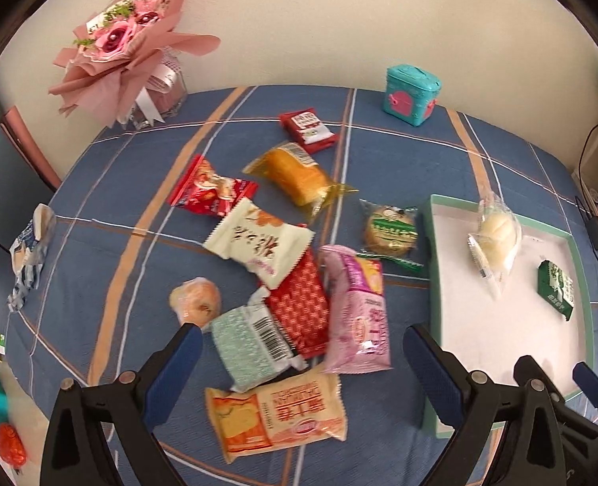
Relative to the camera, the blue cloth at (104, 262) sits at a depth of 24.4cm.
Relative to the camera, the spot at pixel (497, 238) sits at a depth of 17.8cm.
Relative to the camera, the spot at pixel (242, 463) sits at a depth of 13.7cm.
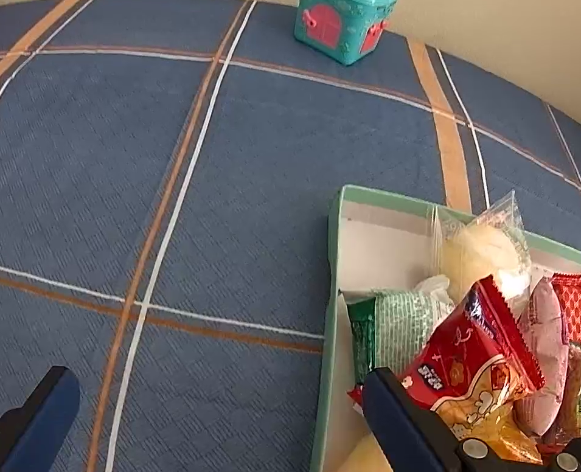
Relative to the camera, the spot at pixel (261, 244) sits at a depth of 22.5cm.
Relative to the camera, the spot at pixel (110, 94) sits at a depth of 26.5cm.
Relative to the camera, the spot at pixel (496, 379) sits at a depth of 12.9cm.
